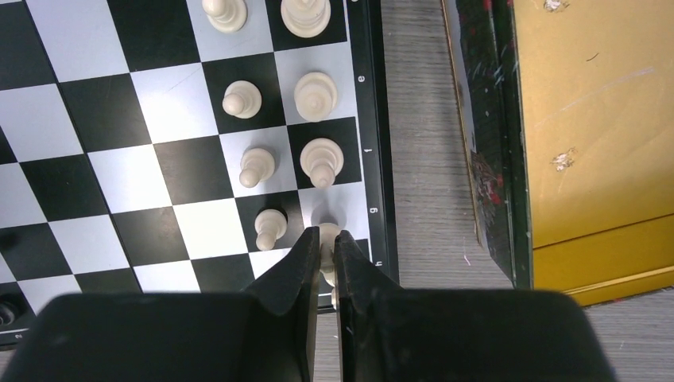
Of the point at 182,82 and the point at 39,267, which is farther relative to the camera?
the point at 39,267

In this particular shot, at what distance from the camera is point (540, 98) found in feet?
0.55

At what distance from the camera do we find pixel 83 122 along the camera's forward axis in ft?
0.51

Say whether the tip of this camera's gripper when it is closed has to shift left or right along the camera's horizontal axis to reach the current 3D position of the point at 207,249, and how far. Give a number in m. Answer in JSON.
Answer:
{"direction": "left", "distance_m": 0.063}

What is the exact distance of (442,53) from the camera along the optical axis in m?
0.16

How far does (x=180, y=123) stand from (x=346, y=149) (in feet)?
0.25

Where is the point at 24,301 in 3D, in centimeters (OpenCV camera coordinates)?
(-17.1, 5.9, 18.9)

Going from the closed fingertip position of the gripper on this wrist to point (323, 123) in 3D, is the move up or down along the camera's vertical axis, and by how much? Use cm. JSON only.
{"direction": "up", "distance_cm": 5.1}

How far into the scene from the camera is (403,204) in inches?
7.53

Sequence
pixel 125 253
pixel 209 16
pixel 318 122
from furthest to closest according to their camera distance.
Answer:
pixel 125 253 → pixel 318 122 → pixel 209 16

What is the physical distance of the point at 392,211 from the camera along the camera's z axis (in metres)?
0.17

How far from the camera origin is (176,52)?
0.14 meters

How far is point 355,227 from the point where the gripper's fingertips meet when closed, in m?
0.03

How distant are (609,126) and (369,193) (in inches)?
5.02

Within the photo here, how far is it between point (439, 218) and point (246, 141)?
0.11 metres

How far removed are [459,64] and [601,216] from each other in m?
0.12

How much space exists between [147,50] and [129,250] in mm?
100

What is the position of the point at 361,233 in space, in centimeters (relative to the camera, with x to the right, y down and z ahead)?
(1.5, 2.0, 17.8)

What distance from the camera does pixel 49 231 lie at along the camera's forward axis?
0.569ft

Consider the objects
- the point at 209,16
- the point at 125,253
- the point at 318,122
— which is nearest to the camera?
the point at 209,16

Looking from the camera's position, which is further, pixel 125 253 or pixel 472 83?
pixel 125 253

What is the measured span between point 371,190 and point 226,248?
3.19 inches

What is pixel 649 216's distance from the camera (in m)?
0.19

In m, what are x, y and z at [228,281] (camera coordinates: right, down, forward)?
(-0.057, 0.047, 0.187)

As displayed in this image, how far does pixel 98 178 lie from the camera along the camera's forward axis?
0.16 m

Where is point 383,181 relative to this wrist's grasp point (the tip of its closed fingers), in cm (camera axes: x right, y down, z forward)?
(2.8, -2.5, 1.9)

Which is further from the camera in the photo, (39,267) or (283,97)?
(39,267)
